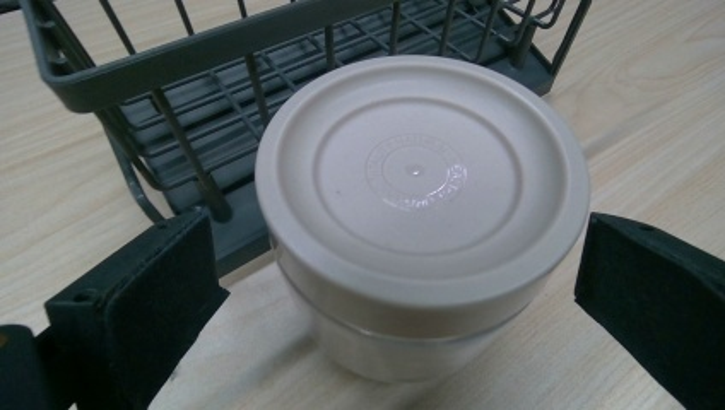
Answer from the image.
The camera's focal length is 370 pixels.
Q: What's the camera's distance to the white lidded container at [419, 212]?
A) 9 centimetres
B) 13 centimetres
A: A) 9 centimetres
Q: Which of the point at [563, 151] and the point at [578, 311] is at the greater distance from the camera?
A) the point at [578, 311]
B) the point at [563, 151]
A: A) the point at [578, 311]
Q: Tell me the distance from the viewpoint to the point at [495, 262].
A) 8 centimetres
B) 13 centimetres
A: A) 8 centimetres
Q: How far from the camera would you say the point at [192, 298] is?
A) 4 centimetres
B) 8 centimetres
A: B) 8 centimetres
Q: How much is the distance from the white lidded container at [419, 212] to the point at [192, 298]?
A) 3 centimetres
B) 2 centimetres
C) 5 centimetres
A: C) 5 centimetres
